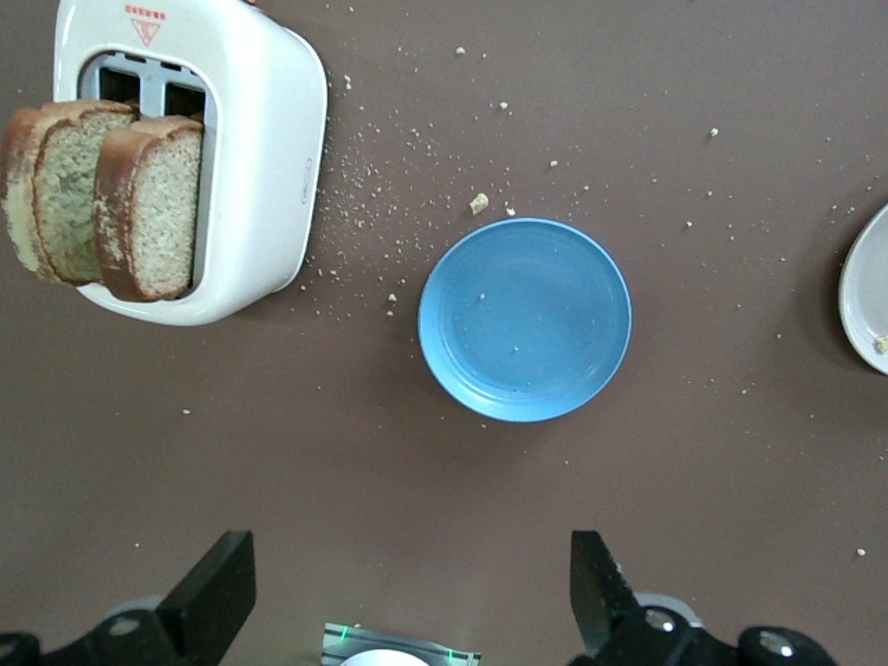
Query: To close the horizontal gap between the toaster and the gripper by moving only the gripper, should it be shifted left or right?
Result: left
Query: If arms enter from the left and right edges of the photo and the nearer arm always does the grasp, should the right arm take the toaster?
Result: no
